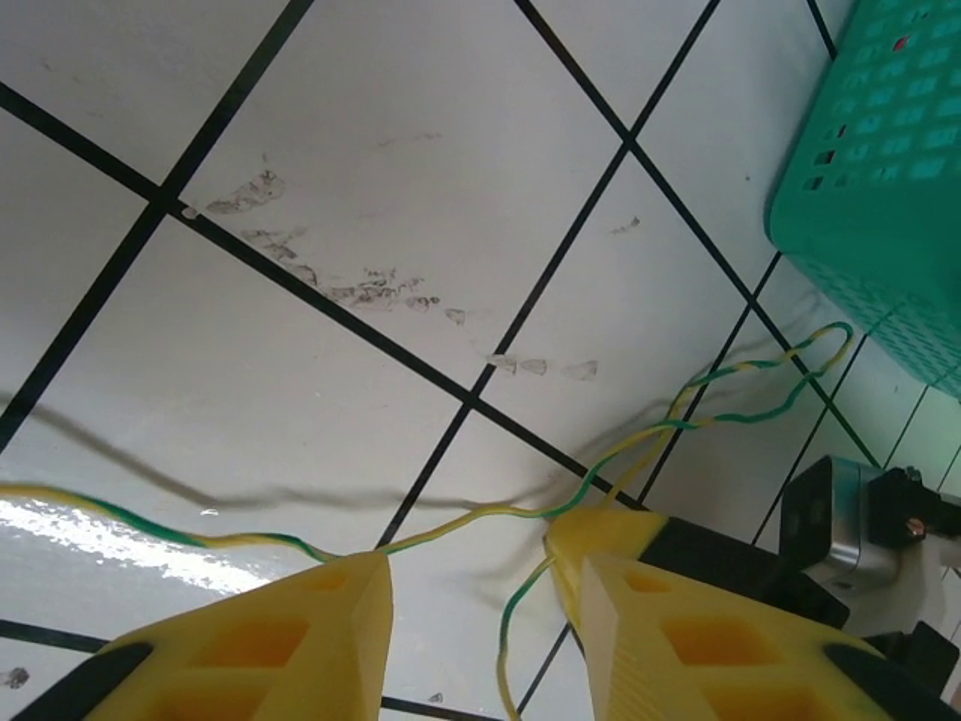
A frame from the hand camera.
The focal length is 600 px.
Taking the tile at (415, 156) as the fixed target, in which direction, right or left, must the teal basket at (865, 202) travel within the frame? left
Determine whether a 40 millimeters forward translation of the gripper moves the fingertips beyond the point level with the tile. no
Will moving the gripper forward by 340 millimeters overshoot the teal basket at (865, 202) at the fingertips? yes
